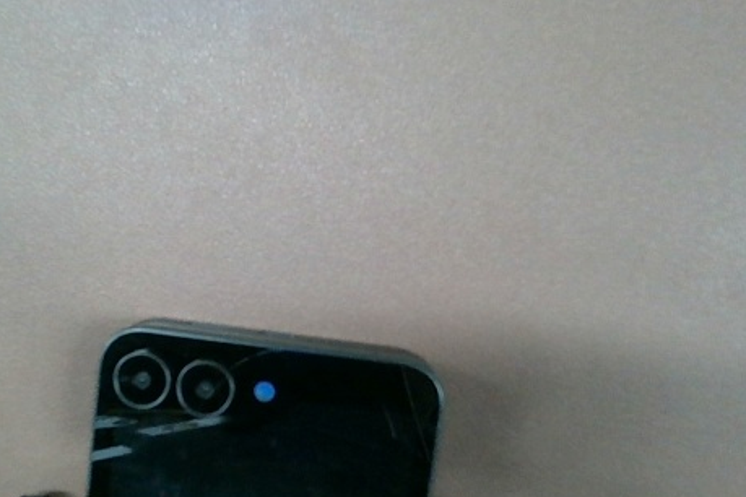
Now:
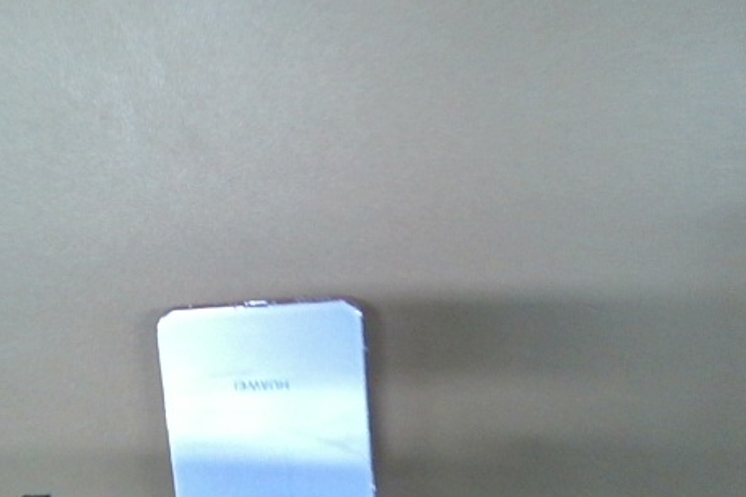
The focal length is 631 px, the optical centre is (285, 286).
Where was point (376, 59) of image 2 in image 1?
out of view
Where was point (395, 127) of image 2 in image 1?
[687, 111]
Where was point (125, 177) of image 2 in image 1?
[212, 95]
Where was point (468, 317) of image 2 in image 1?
[731, 456]
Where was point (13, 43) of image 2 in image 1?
out of view
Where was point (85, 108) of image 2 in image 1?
out of view
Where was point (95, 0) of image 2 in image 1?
out of view
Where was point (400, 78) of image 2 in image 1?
[716, 31]
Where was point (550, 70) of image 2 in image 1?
out of view
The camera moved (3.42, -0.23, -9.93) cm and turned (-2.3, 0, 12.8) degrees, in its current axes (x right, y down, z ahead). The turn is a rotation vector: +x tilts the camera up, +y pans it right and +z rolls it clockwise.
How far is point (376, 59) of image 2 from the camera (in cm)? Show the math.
Same point in image 1: out of view, so can't triangulate
Depth by eye: about 22.8 cm
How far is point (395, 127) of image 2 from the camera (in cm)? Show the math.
Same point in image 1: (687, 111)
Lens distortion: small
With the camera's turn undone = (687, 111) rotated by (2.3, 0, -12.8) degrees = (641, -3)
Shift in x = 641 - 395 = 246 px
Pixels from centre = 641 - 285 = 356 px
Depth = (focal length * move right - pixels from centre * move ahead) / shift = (631 * 3.42 - 356 * (-9.93)) / 246 = (2158.02 - (-3535.08)) / 246 = 5693.1 / 246 = 23.1 cm
